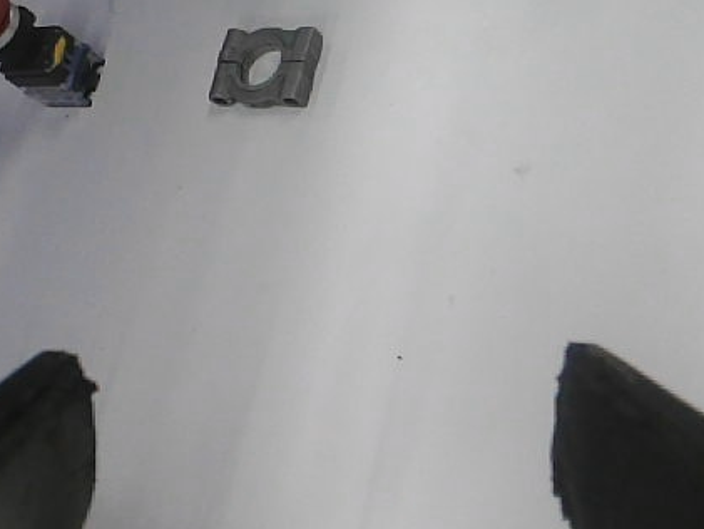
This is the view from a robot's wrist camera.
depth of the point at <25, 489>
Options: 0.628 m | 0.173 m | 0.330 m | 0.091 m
0.091 m
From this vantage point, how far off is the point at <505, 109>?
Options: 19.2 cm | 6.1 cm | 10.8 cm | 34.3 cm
34.3 cm
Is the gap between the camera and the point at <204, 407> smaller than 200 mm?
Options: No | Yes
No
